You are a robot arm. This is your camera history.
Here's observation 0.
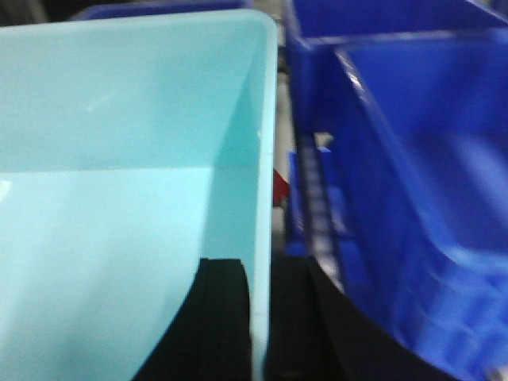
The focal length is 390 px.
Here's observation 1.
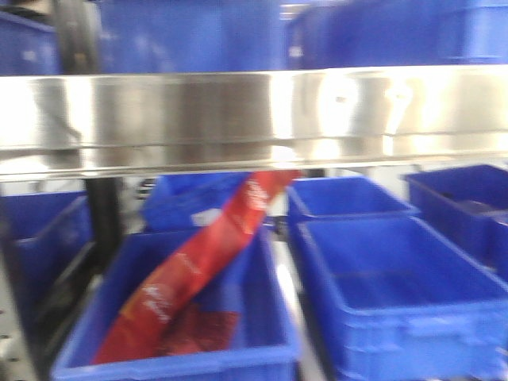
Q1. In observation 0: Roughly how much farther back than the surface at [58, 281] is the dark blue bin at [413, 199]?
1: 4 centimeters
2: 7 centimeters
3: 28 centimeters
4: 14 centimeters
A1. 2

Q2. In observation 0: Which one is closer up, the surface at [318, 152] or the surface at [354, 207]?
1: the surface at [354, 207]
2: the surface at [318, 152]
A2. 1

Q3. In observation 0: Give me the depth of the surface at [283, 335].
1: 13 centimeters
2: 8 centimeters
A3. 2

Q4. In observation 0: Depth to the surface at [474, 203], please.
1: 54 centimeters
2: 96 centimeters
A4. 1

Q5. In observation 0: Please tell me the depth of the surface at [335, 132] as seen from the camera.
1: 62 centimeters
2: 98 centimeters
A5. 1

